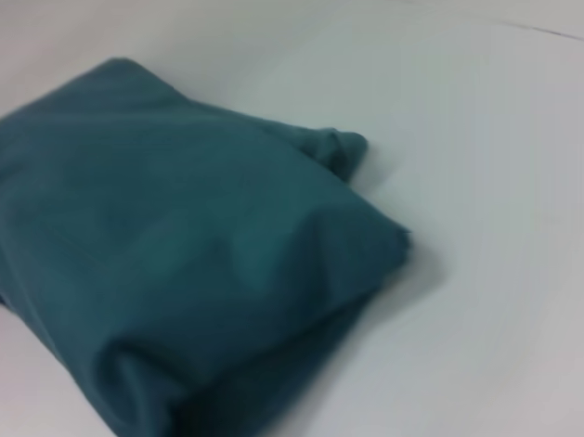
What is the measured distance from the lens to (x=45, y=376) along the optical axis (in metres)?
0.318

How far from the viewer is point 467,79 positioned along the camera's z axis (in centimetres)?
37.6

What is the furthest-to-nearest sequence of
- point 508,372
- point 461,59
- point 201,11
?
point 201,11 > point 461,59 > point 508,372

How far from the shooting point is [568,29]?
1.248 ft

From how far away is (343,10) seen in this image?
1.511ft

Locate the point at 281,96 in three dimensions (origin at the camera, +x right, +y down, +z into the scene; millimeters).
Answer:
(-8, -91, 416)

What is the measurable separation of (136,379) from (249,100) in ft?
0.801

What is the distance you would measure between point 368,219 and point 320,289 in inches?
1.67

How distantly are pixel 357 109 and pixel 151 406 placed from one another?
23.9 centimetres

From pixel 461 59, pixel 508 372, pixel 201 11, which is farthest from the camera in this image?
pixel 201 11

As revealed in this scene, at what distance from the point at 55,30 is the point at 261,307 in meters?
0.453

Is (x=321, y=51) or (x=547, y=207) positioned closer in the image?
(x=547, y=207)

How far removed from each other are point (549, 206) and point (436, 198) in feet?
0.192

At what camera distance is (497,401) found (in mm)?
248

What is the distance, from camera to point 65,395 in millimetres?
306

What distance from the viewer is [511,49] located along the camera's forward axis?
0.383 metres

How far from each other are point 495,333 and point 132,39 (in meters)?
0.413

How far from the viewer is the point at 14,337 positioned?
341mm

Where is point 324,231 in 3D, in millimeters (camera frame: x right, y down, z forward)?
(16, 6, 271)

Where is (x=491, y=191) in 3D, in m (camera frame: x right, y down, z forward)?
(0.112, -0.015, 0.317)

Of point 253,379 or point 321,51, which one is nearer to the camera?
point 253,379

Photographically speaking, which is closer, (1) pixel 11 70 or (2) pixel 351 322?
(2) pixel 351 322

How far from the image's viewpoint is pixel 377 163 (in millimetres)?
352
